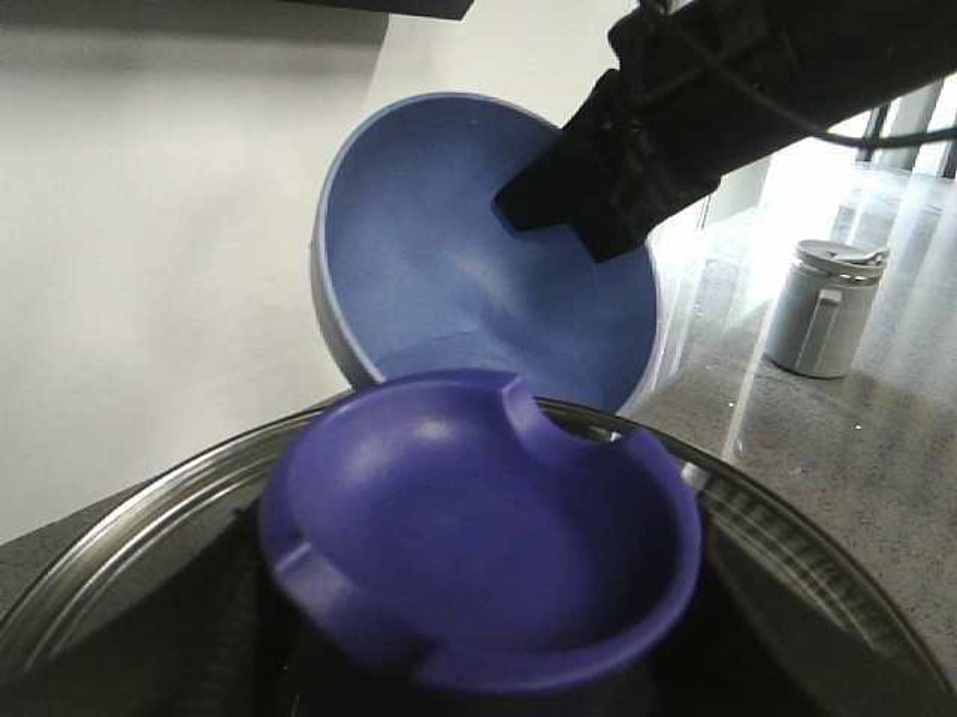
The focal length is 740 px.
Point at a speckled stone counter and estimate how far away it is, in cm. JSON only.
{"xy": [836, 447], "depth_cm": 63.6}
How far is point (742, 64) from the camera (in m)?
0.265
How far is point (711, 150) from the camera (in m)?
0.284
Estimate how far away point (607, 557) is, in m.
0.094
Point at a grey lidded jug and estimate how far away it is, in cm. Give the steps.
Location: (814, 306)
Edge pixels: (801, 375), (845, 243)
Size in pixels = √((845 - 801)² + (375 - 243)²) = 139 px
Actual size ≈ 14.3 cm
Distance from the camera = focal length · actual size / size in pixels = 740 · 14.3 / 139 = 76.1 cm
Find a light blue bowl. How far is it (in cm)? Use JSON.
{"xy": [450, 256], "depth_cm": 34.0}
